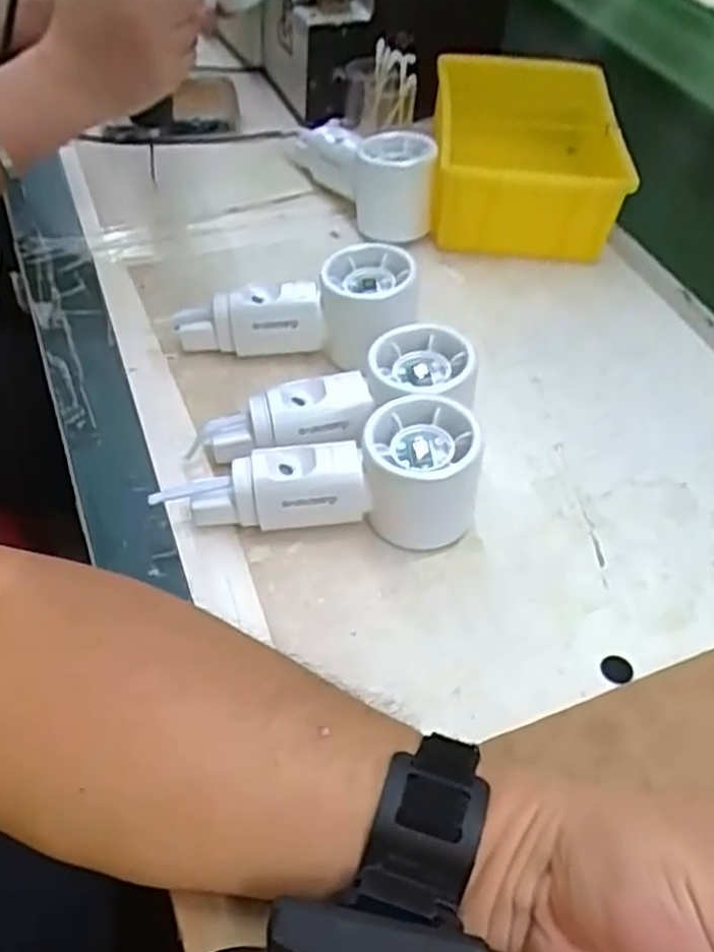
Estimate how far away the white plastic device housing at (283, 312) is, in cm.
49.9
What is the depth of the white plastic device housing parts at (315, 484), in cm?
40.1
